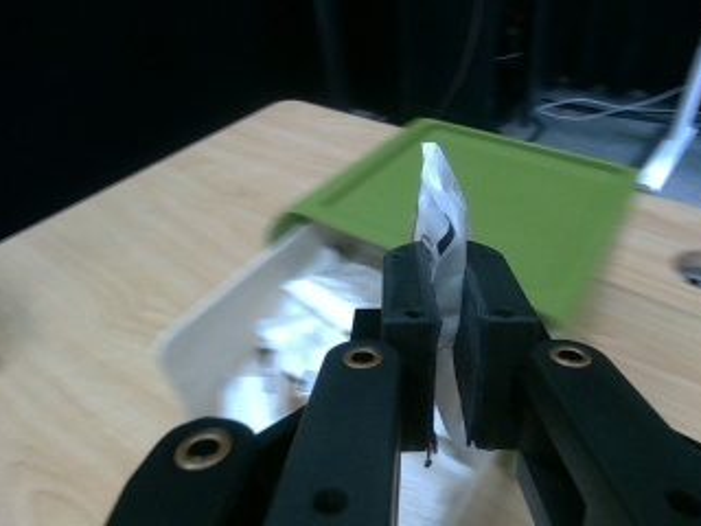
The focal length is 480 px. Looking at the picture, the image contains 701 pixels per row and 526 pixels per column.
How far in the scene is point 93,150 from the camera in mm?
978

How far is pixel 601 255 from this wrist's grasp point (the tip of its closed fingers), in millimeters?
118

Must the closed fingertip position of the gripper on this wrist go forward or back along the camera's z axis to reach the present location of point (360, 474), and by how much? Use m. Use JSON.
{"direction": "back", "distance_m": 0.059}

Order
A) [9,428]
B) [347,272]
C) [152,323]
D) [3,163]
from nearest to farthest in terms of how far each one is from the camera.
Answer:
[347,272] < [9,428] < [152,323] < [3,163]

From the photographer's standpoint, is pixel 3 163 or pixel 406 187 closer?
pixel 406 187

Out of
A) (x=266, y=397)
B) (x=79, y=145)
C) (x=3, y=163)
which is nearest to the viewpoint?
(x=266, y=397)

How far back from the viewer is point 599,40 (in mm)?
1742

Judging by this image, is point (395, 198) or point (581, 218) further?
point (395, 198)

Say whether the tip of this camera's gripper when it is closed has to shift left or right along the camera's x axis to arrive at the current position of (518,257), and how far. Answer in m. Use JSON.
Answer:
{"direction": "right", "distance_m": 0.053}

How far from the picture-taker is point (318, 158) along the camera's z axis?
0.545m

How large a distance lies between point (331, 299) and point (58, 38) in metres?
0.920

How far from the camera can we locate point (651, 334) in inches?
12.03

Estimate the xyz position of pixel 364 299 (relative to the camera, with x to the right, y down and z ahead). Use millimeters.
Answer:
(7, 17, 224)

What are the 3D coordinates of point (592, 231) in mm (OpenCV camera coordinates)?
(108, -14, 203)

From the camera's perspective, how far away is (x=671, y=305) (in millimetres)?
323

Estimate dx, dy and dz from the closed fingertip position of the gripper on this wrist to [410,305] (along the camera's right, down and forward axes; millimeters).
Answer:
(-8, -1, -30)

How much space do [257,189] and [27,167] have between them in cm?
62.4

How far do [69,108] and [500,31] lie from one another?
123.4cm

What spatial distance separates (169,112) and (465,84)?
875mm

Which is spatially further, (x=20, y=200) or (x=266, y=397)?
(x=20, y=200)

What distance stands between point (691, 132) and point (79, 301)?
73.77 inches

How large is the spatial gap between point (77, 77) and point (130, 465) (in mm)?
867

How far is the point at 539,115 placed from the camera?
6.014 ft

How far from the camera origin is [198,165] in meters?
0.561

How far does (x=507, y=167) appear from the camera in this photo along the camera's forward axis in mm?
255

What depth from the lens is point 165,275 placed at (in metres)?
0.416

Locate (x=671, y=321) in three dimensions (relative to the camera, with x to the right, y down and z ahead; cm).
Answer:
(22.4, 4.0, 31.2)
